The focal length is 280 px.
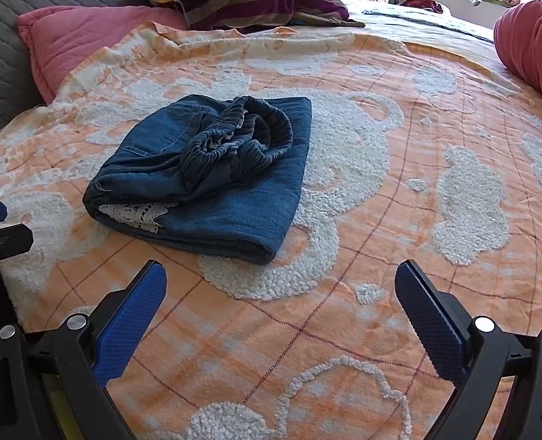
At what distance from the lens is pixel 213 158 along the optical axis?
0.217 m

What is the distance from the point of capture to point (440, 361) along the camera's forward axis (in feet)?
0.217

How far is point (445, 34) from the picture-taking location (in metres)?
0.743

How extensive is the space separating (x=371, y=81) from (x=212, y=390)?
19.43 inches

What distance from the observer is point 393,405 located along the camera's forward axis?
0.417 ft

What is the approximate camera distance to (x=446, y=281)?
0.180 metres

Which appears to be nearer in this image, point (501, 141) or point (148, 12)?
point (501, 141)

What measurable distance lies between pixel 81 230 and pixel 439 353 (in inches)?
11.54

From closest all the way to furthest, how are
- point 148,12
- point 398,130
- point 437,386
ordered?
point 437,386 → point 398,130 → point 148,12

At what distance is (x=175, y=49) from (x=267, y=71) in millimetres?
280

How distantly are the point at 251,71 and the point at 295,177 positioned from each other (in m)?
0.356

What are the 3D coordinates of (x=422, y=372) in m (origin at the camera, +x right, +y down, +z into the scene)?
(0.090, 0.096, 0.137)

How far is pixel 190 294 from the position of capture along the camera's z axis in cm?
18.9

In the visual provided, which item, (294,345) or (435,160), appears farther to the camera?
(435,160)

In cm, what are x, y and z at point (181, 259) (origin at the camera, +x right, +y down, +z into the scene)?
(-6.9, 3.1, 21.0)

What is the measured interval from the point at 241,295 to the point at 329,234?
0.085m

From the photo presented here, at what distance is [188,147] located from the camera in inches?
8.68

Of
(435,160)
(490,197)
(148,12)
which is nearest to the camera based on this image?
(490,197)

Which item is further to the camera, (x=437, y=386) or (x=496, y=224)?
(x=496, y=224)

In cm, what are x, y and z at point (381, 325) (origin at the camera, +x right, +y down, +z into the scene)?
(6.9, 6.9, 16.4)

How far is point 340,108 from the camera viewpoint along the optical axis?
37.1 centimetres

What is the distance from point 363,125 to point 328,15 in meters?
0.640

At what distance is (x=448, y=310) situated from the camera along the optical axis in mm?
70
